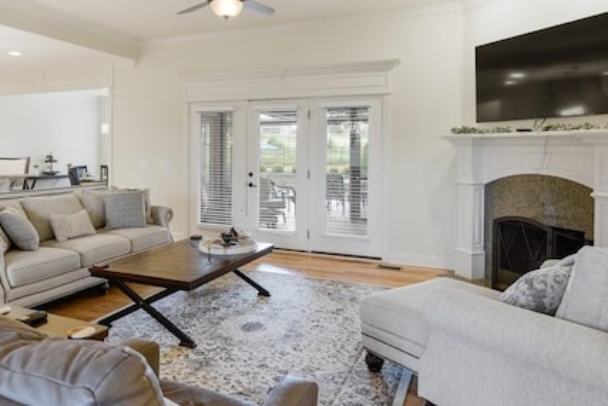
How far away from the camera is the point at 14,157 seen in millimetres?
8912

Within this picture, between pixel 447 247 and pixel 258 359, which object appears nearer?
pixel 258 359

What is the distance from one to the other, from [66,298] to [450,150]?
4.19m

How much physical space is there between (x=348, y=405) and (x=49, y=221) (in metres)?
3.25

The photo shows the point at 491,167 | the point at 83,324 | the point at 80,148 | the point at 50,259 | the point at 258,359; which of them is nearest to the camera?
the point at 83,324

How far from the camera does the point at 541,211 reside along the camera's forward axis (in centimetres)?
464

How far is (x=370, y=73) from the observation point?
5.50 metres

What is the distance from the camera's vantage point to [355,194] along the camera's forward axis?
18.9 feet

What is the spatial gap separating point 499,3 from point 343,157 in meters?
2.31

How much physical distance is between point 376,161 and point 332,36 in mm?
1638

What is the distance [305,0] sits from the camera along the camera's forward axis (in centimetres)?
490

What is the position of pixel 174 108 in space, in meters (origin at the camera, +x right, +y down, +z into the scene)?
(-1.87, -1.36, 6.47)

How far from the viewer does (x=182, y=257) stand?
3750 millimetres

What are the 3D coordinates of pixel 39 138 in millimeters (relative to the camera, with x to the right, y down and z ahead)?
(-5689, -1370, 9434)

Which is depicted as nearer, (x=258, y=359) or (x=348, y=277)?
(x=258, y=359)

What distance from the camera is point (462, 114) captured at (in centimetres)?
520

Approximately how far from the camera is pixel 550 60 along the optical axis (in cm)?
420

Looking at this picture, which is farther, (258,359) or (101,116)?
(101,116)

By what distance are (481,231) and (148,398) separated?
4698mm

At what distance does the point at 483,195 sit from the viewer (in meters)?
5.03

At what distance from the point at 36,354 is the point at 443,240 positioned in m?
4.96

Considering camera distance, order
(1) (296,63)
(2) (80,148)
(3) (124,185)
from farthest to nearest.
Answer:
(2) (80,148), (3) (124,185), (1) (296,63)

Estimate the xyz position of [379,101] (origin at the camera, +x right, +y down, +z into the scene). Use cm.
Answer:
(88, -121, 553)
